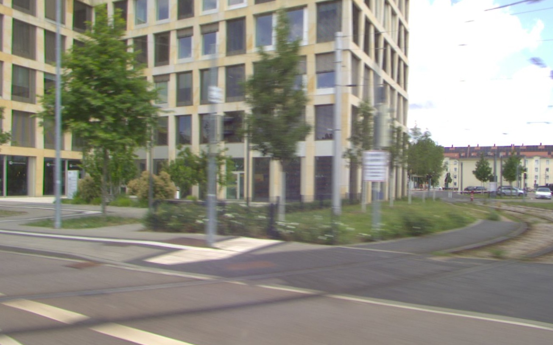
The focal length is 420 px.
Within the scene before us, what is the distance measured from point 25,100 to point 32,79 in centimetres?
213

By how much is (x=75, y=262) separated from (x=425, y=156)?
2659 centimetres

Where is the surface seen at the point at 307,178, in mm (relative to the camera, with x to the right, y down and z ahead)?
(2402, 439, 31456)

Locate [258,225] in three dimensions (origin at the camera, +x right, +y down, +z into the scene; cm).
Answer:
(-49, 149, 1203)

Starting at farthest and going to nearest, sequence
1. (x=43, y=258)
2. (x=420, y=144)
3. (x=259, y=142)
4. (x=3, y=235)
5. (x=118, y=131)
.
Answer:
(x=420, y=144), (x=118, y=131), (x=259, y=142), (x=3, y=235), (x=43, y=258)

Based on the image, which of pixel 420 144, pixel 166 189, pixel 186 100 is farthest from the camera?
pixel 186 100

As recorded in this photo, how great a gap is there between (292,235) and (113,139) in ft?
27.9

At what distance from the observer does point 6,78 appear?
36.6 metres

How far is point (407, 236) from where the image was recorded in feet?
37.3

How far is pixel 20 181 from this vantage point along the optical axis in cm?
4503

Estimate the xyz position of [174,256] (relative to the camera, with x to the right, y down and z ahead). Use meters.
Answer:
(-1.90, 1.53, 7.96)

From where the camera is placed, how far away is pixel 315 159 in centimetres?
3147

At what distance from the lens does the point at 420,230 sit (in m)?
11.9

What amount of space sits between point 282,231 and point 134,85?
10242 millimetres

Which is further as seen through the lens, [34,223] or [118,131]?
[118,131]

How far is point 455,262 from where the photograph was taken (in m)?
7.78

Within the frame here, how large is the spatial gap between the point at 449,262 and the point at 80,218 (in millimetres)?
13807

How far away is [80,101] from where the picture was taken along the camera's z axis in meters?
16.1

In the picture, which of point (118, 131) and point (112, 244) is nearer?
point (112, 244)

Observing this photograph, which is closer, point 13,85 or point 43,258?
point 43,258

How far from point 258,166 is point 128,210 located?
589 inches

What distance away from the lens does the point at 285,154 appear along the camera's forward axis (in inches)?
519

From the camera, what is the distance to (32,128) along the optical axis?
127 ft
